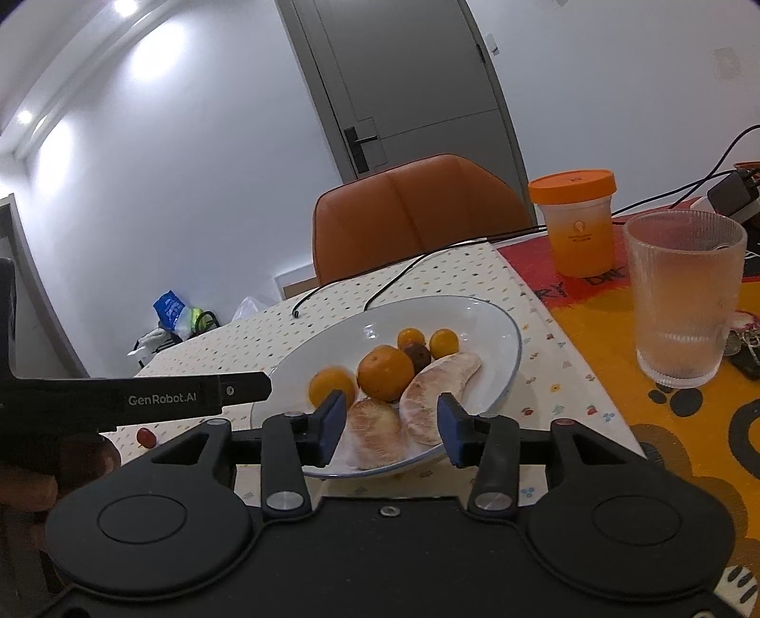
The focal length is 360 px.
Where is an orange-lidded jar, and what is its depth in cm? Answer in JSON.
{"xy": [574, 200], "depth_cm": 31.0}
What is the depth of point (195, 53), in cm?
132.7
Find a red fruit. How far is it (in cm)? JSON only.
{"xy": [146, 439], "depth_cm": 30.9}
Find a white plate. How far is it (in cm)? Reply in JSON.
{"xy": [487, 331], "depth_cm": 27.0}
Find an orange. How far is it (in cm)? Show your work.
Position in the image: (386, 370)
Endpoints: (368, 395), (400, 351)
Span in the image = √((400 - 368)² + (395 - 351)²) = 54 px
True span ≈ 4.0 cm
Depth = focal length × true span / span in the image = 360 × 4.0 / 54 = 26.7 cm
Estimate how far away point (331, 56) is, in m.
1.390
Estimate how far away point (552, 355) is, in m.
0.248
